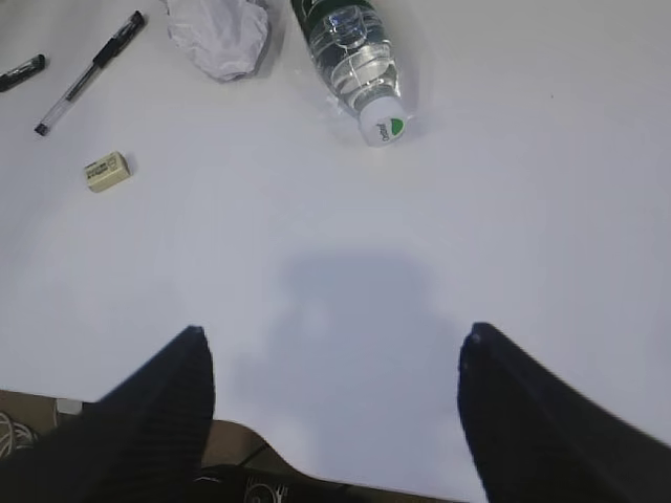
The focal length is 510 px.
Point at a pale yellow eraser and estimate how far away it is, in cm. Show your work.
Location: (110, 170)
Endpoints: (87, 181), (125, 163)
Span in the image = √((125 - 87)² + (181 - 163)²) = 42 px
Actual span ≈ 3.3 cm
Depth = focal length × actual span / span in the image = 510 × 3.3 / 42 = 40.1 cm
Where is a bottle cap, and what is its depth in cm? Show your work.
Location: (383, 117)
Endpoints: (362, 133), (403, 109)
Span in the image = √((403 - 362)² + (133 - 109)²) = 48 px
Actual span ≈ 3.4 cm
Depth = focal length × actual span / span in the image = 510 × 3.4 / 48 = 36.1 cm
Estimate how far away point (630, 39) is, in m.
0.388
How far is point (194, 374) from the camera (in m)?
0.104
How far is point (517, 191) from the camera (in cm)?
35.6
